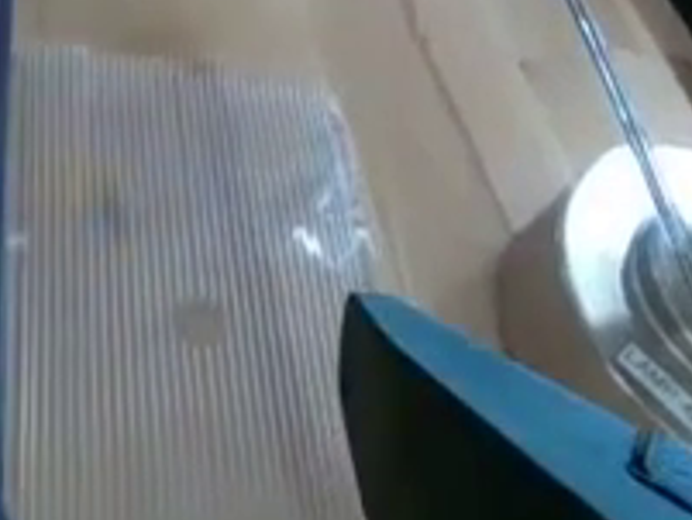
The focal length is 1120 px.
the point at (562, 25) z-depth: 49 centimetres
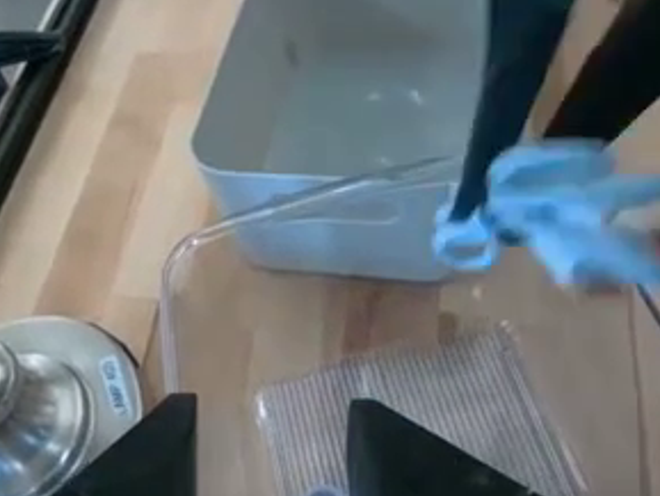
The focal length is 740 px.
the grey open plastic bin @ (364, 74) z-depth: 49 centimetres
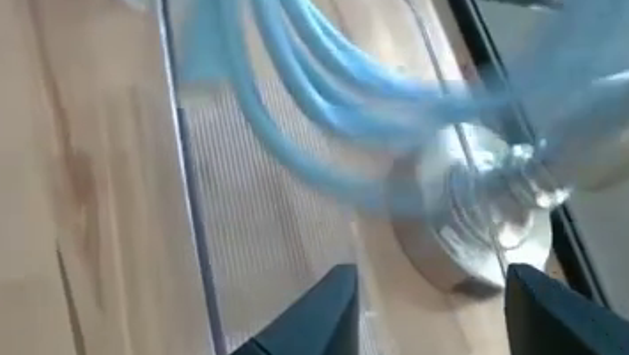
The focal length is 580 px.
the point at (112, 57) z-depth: 36 centimetres
